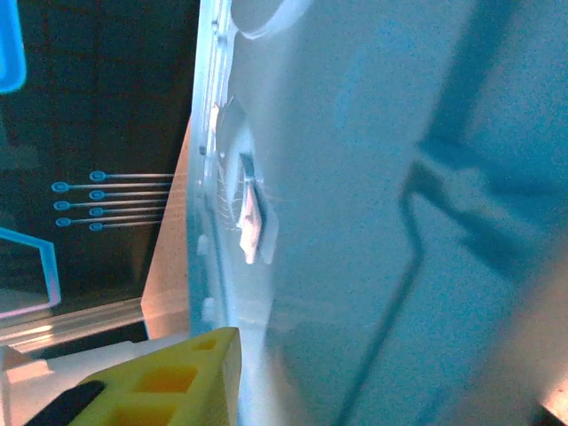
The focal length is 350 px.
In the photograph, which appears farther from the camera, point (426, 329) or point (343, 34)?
point (343, 34)

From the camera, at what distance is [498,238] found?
4.94 inches

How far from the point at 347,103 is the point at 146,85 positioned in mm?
240

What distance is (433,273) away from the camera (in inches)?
5.85

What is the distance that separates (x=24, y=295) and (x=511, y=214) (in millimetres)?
687

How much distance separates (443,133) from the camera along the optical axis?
0.451 ft

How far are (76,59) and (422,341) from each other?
33.3cm

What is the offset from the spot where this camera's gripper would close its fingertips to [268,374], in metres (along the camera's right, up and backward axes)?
(-0.015, -0.095, -0.189)

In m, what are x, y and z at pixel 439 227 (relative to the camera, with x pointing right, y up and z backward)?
(0.064, -0.005, -0.144)

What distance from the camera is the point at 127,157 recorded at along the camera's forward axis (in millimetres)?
403

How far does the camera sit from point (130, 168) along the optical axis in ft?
1.37

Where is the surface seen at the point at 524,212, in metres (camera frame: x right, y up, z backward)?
(0.082, 0.001, -0.118)

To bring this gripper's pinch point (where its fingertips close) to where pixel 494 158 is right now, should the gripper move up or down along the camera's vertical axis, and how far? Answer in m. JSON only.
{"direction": "up", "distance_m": 0.055}

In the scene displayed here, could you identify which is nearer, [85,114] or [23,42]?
[23,42]

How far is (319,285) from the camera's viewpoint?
0.22m

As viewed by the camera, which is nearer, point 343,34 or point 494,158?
point 494,158

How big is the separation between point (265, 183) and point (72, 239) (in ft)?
1.25

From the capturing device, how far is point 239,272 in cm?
30.8

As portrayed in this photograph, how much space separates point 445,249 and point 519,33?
0.265 feet

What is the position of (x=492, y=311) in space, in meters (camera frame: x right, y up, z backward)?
(0.078, -0.036, -0.130)

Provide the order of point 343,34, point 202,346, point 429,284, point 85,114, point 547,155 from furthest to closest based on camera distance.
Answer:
point 85,114 > point 343,34 > point 429,284 > point 547,155 > point 202,346

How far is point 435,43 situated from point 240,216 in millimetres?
195

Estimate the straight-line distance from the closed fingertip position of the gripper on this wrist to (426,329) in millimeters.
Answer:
88

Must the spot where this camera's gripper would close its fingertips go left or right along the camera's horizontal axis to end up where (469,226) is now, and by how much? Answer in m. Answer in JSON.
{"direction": "right", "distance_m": 0.070}

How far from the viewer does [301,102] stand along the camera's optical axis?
207 millimetres

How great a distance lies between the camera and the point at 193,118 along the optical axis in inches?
12.97

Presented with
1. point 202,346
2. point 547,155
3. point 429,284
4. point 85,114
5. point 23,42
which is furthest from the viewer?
point 85,114
